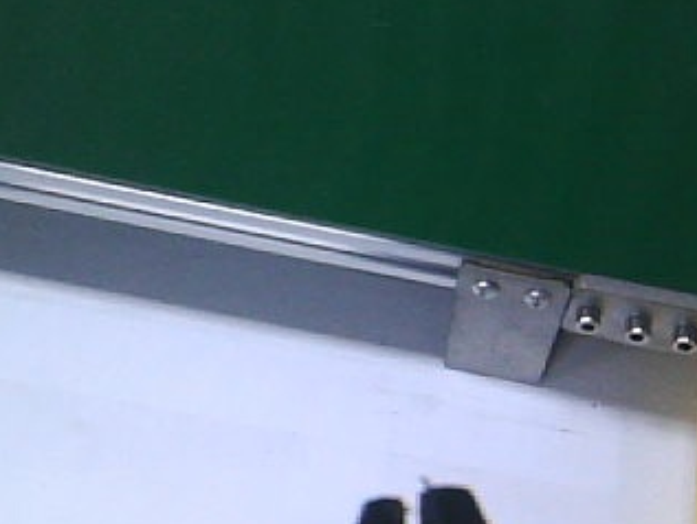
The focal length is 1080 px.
What is the depth value of the spot at column 456, row 31?
Answer: about 356 mm
For this image, determine the depth of the spot at column 541, row 412.
Answer: about 363 mm
The spot at column 260, row 280 farther than the spot at column 414, row 236 by?
Answer: about 72 mm
